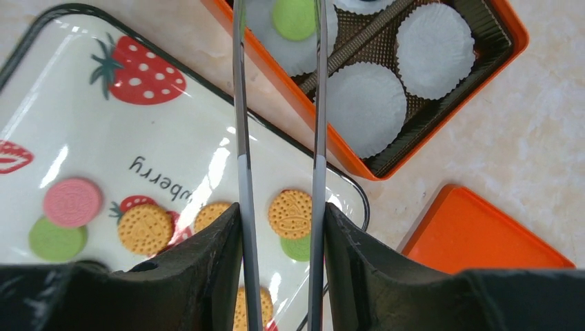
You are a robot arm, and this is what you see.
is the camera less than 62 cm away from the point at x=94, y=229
yes
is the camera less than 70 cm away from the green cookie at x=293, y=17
yes
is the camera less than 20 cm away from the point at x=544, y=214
no
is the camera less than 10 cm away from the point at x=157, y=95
no
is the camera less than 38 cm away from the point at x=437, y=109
yes
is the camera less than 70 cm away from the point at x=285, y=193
yes
